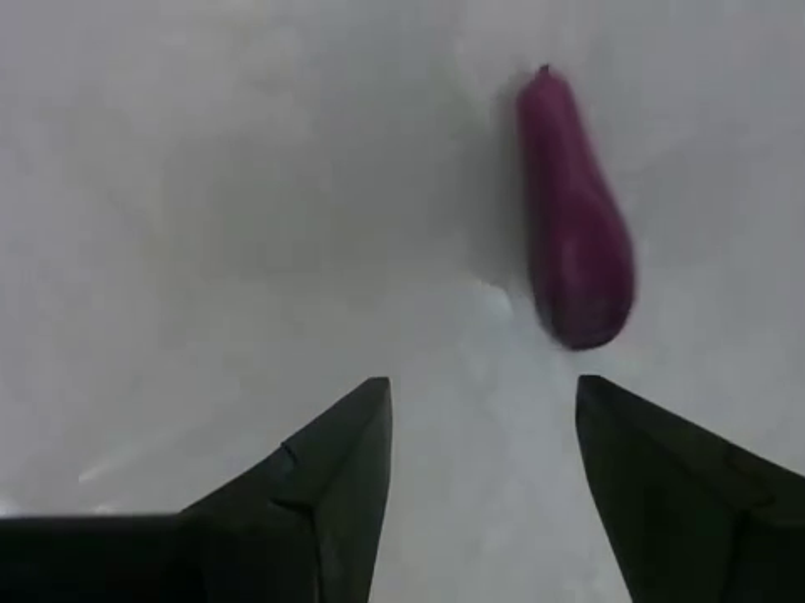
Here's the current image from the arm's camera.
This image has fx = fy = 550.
Is the dark purple eggplant located on the left relative to the gripper in this image? Return a boolean.

False

How much up-down offset separates the dark purple eggplant from the TCP's approach line in the tool frame?

3.4cm up

Quick check: fingertips to the dark purple eggplant, along the approach axis, how far?

Roughly 2.5cm

